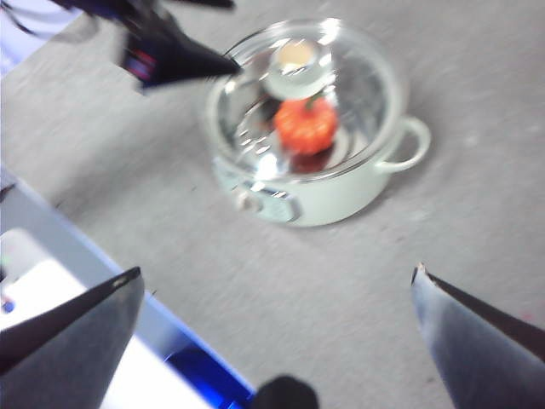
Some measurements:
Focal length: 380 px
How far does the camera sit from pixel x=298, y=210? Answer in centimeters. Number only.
44.2

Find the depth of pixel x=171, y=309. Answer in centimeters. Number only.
49.1

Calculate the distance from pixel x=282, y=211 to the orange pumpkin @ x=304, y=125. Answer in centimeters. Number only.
11.1

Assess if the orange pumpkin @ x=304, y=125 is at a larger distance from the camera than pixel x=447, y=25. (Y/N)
N

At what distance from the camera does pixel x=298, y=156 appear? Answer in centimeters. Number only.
49.7

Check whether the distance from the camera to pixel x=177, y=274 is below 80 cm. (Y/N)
Y

